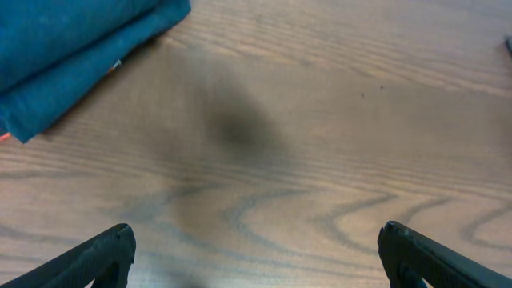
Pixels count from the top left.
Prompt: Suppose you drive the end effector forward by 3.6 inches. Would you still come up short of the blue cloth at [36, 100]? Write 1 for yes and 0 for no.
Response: 1

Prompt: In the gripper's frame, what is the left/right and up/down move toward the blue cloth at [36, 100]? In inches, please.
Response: 7.7 to the left, 0.3 up

